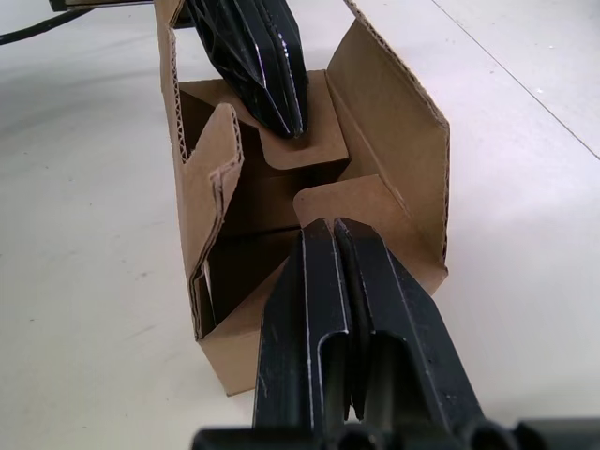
| the spot at 265,90 camera range | 12.0 centimetres. |
| lens-to-spot at 208,349 distance | 9.1 centimetres. |
| deeper of the spot at 407,133 and the spot at 333,178 | The spot at 333,178. |
| spatial distance the spot at 265,90 to the spot at 208,349 | 8.1 centimetres. |
| greater camera distance (the spot at 217,418, the spot at 592,135) | The spot at 592,135. |
| estimated 3D distance, the spot at 407,133 to the spot at 217,418 | 11.1 centimetres. |
